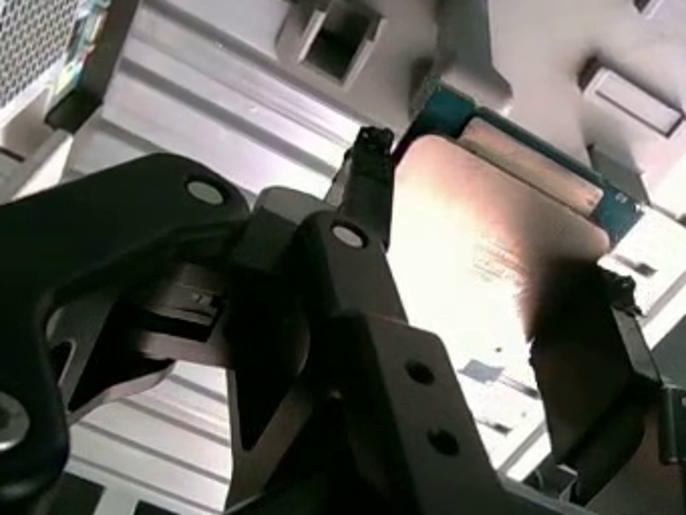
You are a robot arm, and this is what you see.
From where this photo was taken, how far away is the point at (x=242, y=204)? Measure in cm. 10.9
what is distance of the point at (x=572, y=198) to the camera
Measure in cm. 13.9
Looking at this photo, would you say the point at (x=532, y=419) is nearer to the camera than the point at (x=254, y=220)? No
